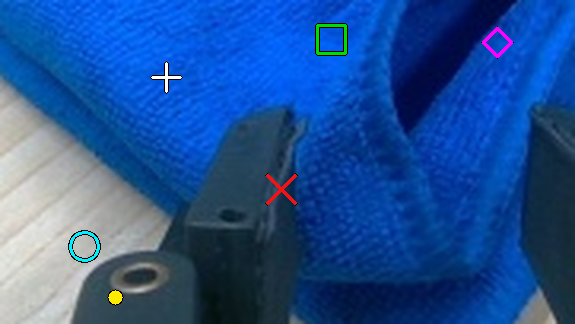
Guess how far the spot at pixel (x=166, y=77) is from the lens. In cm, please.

I'd say 14.1 cm.

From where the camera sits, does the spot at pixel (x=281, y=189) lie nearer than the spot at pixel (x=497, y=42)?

yes

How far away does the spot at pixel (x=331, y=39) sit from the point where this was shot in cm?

15.4 cm, roughly.

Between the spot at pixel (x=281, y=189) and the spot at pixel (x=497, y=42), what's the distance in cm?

Best guess: 6.6 cm.

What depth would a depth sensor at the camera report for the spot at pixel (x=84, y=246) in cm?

Estimated at 14.8 cm.

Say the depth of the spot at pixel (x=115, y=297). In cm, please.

6.8 cm, roughly.

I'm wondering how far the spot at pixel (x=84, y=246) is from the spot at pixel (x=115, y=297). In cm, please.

It comes to 8.4 cm.

